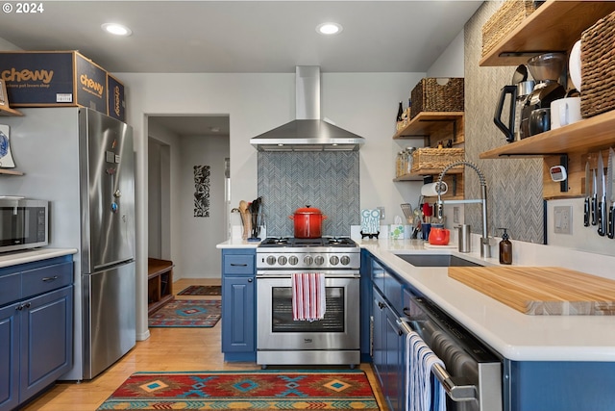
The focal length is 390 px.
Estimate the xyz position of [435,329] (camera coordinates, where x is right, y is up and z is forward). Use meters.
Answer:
(0.40, -0.38, 1.21)

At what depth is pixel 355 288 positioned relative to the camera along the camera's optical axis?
114 inches

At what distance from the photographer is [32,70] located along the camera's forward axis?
2.68 meters

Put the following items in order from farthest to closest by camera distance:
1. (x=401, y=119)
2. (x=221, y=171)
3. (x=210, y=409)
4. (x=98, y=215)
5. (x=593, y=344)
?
(x=221, y=171)
(x=401, y=119)
(x=98, y=215)
(x=210, y=409)
(x=593, y=344)

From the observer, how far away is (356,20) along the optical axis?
2.59 m

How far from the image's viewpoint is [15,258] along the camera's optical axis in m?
2.15

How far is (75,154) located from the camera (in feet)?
8.52

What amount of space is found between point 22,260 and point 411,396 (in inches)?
83.1

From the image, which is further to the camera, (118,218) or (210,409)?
(118,218)

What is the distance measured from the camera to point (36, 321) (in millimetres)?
2264

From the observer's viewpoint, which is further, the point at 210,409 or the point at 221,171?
the point at 221,171

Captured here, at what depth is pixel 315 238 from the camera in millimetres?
3348

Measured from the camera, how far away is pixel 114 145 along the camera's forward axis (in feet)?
9.57

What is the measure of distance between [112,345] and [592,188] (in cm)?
310

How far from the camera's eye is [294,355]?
2873mm

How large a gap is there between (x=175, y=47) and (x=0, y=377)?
238cm

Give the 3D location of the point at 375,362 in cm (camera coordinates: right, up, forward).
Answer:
(45, -103, 256)

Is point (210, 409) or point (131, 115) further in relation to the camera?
point (131, 115)

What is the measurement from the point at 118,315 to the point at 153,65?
2.09 meters

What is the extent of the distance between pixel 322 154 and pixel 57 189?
2.10 m

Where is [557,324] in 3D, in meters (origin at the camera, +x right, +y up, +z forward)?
(0.58, -0.27, 0.90)

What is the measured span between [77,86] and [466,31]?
106 inches

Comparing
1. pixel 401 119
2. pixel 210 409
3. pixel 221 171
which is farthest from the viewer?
pixel 221 171
